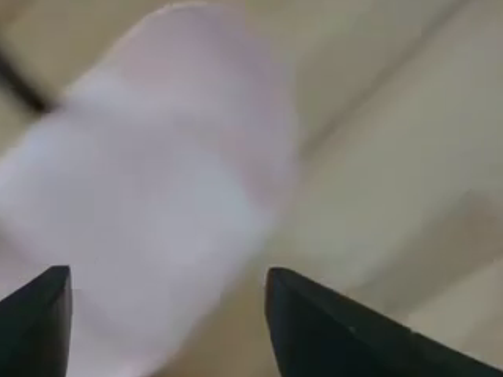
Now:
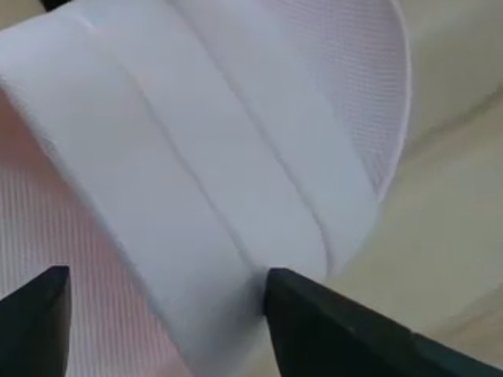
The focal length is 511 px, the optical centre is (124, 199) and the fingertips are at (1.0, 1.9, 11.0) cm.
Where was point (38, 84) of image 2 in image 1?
[18, 205]
